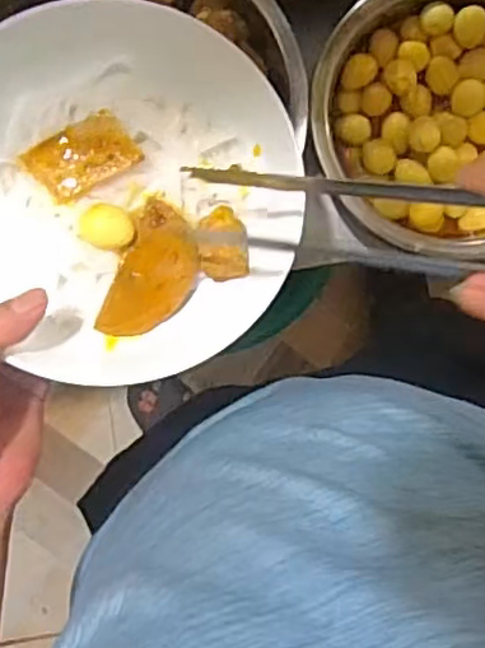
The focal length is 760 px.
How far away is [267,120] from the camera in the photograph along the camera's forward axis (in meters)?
0.416

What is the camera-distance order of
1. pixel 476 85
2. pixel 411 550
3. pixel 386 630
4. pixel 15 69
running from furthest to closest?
pixel 476 85, pixel 15 69, pixel 411 550, pixel 386 630

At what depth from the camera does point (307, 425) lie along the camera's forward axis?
1.200 ft

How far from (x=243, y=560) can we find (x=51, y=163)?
22.7cm

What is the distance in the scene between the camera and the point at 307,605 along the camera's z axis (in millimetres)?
265

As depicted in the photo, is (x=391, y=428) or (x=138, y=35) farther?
(x=138, y=35)

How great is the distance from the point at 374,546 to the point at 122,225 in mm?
215

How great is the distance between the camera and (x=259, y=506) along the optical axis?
1.046ft

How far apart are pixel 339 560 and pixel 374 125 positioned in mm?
334

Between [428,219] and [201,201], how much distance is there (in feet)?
0.555

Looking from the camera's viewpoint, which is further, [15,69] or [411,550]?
[15,69]

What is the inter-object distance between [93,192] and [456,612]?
0.271 metres

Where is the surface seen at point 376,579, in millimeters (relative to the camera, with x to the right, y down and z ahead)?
(45, 84, 264)

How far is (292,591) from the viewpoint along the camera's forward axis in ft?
0.894

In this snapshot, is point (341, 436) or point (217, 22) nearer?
point (341, 436)

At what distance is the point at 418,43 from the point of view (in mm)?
506

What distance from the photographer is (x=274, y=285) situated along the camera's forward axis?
1.323 feet

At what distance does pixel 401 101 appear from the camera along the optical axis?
1.662ft

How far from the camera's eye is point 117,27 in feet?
1.324

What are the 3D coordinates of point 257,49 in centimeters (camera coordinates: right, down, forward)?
(1.1, -20.0, 53.2)

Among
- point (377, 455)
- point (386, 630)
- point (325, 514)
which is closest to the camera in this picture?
point (386, 630)

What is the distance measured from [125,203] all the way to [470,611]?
0.268m

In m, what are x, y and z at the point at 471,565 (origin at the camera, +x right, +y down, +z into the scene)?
(0.078, 0.081, 0.267)
